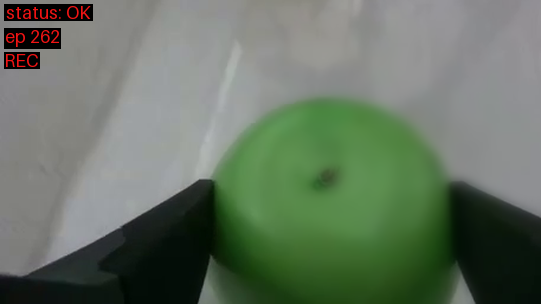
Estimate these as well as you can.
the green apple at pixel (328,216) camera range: 8.5 cm
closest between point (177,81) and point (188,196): Point (188,196)
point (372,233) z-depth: 8.3 cm
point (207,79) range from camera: 18.8 cm
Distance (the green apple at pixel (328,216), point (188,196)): 3.5 cm
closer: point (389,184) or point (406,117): Point (389,184)
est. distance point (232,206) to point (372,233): 3.3 cm
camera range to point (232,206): 9.4 cm
